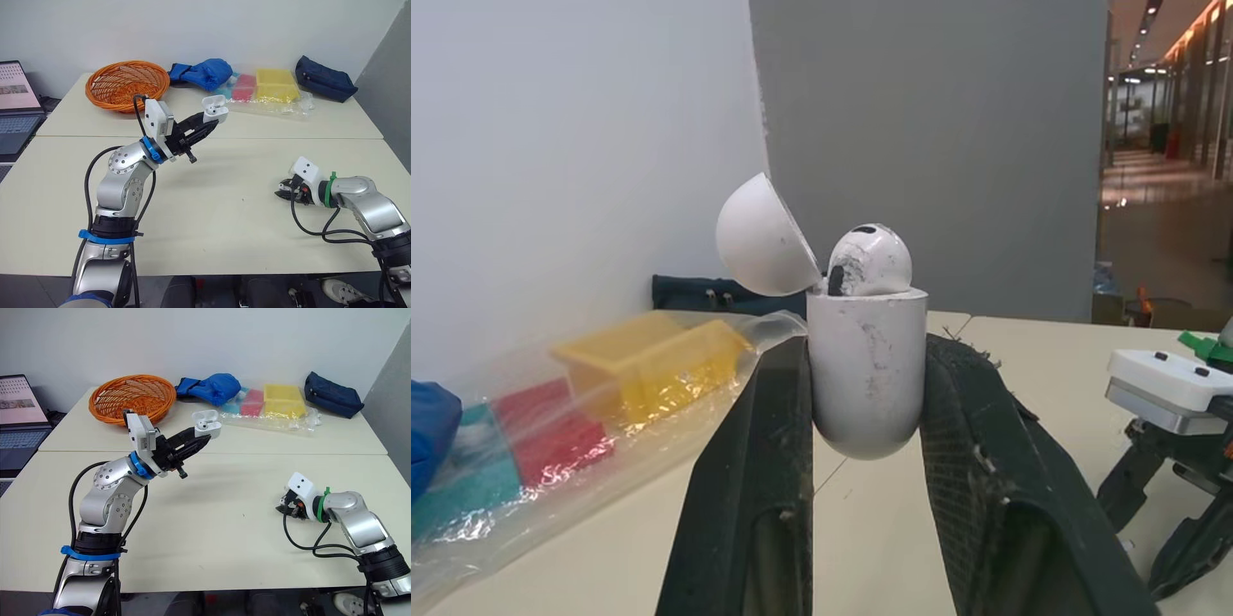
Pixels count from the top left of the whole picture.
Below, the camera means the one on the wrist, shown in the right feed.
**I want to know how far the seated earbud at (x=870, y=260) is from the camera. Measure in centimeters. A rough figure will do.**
The seated earbud at (x=870, y=260) sits about 8 cm away.

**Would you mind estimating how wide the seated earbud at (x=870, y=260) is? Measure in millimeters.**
roughly 14 mm

